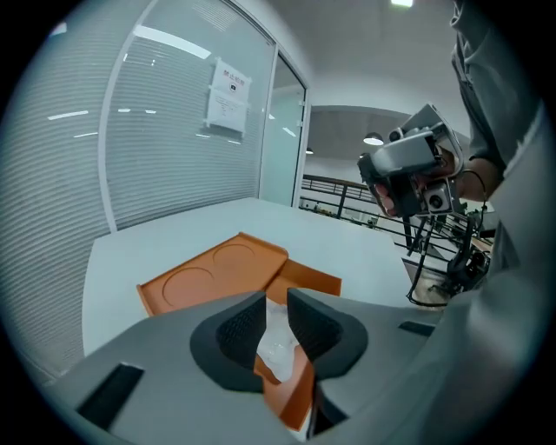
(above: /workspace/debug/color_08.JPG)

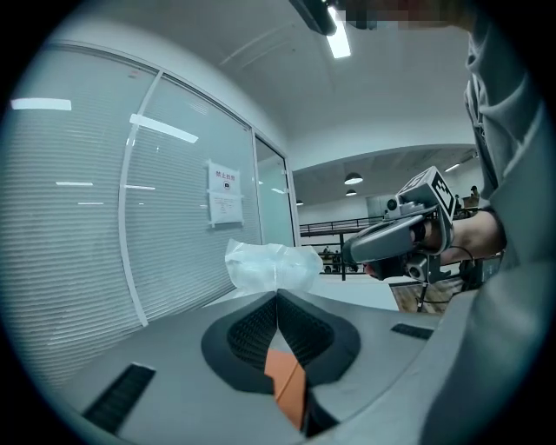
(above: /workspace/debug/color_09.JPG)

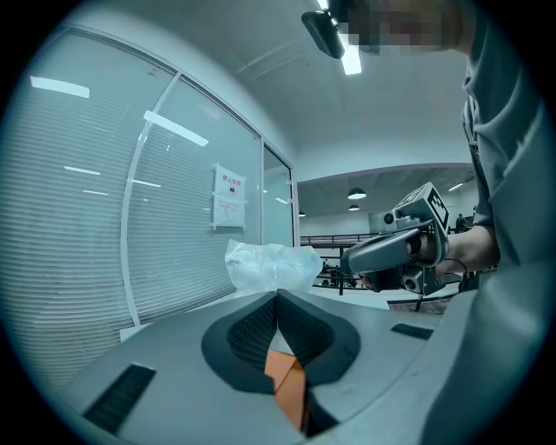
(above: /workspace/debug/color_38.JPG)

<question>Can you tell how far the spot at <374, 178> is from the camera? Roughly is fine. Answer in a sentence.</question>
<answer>It's roughly 161 inches from the lens.</answer>
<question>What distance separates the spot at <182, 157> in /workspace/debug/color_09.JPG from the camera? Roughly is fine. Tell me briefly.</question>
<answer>27 inches or so.</answer>
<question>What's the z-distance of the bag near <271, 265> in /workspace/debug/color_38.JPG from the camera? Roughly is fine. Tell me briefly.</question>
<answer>Somewhere near 5 inches.</answer>
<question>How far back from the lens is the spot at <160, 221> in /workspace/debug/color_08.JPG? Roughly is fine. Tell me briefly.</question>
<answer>20 inches, roughly.</answer>
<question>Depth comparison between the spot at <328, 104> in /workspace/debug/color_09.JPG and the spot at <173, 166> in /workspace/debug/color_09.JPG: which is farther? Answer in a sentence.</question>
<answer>The spot at <328, 104> in /workspace/debug/color_09.JPG is the more distant one.</answer>
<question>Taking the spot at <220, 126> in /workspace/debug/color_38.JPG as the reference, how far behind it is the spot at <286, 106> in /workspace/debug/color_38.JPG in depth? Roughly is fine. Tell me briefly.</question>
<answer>45 inches.</answer>
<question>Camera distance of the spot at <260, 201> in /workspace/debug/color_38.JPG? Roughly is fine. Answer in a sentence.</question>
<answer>Its depth is about 54 inches.</answer>
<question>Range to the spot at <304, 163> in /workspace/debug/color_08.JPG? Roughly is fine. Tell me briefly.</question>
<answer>Depth: 77 inches.</answer>
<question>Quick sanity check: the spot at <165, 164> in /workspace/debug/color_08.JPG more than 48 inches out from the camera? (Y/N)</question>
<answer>N</answer>
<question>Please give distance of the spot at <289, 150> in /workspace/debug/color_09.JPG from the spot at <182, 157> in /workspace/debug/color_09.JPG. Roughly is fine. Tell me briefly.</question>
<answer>Just about 82 inches.</answer>
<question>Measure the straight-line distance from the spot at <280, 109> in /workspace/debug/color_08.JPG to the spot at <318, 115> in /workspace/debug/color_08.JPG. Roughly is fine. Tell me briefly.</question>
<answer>approx 156 inches</answer>
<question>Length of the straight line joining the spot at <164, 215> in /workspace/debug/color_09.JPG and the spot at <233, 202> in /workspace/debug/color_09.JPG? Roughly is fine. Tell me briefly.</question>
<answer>Somewhere around 21 inches.</answer>
